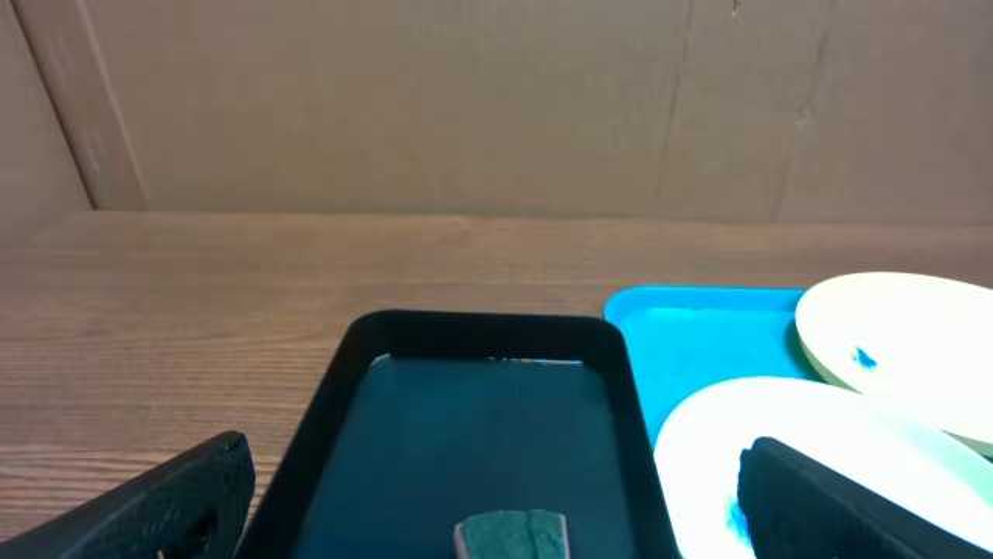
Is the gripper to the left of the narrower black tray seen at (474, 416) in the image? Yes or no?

no

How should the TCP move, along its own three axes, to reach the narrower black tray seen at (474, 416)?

It's 2 cm to the left, 15 cm down and 18 cm forward.

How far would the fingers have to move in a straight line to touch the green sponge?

I'd put it at 15 cm.

